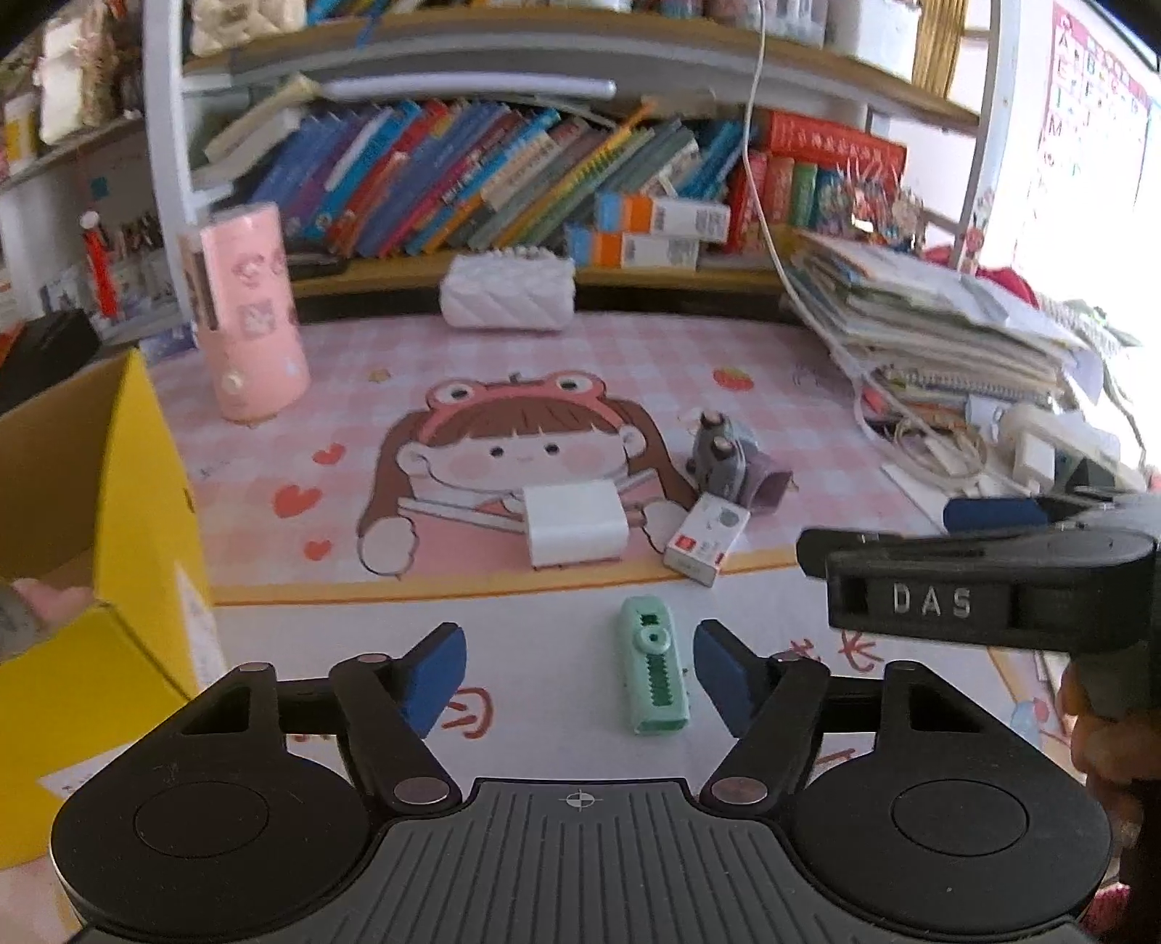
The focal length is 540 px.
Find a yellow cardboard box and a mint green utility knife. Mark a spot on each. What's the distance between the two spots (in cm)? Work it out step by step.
Yellow cardboard box: pixel (124, 523), depth ≈ 14.5 cm
Mint green utility knife: pixel (651, 676), depth ≈ 22.2 cm
Gap across the image ≈ 20.8 cm
Depth gap = 22.2 - 14.5 = 7.7 cm
Straight-line distance = √(gap across the image² + depth gap²) = √(20.8² + 7.7²) = 22.2 cm
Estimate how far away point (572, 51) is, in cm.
47.5
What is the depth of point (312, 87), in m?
0.41
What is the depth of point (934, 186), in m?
0.67
